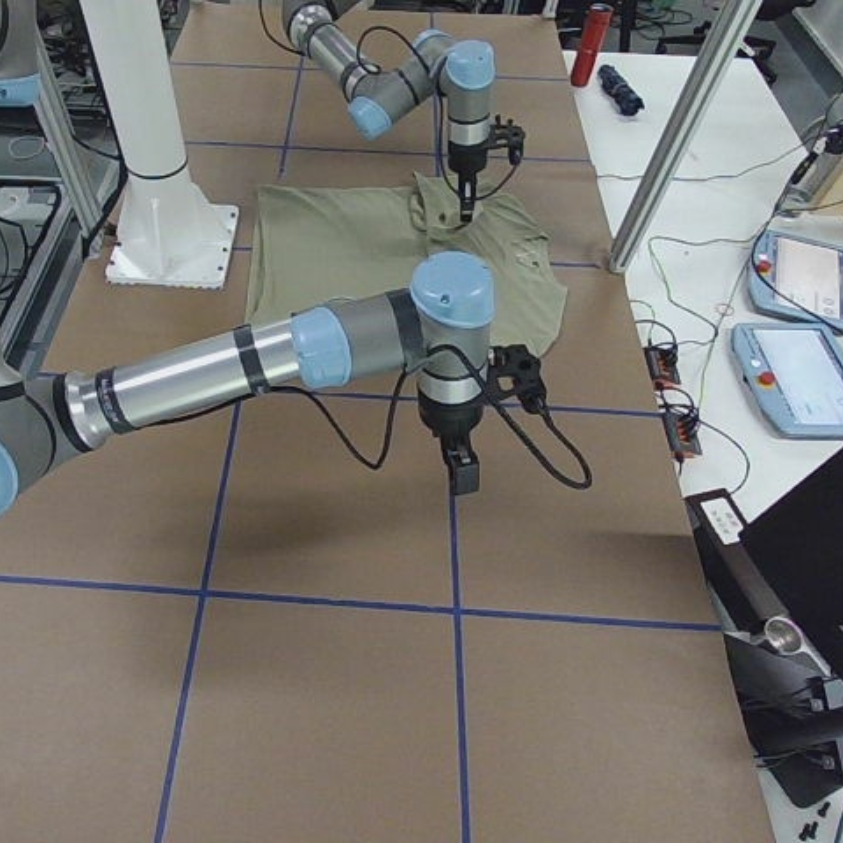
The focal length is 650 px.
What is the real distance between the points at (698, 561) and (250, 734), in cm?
75.9
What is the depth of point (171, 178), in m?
1.28
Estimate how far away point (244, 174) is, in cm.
164.7
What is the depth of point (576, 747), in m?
0.90
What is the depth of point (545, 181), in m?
1.64
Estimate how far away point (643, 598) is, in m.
1.02
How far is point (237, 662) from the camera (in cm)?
96.5
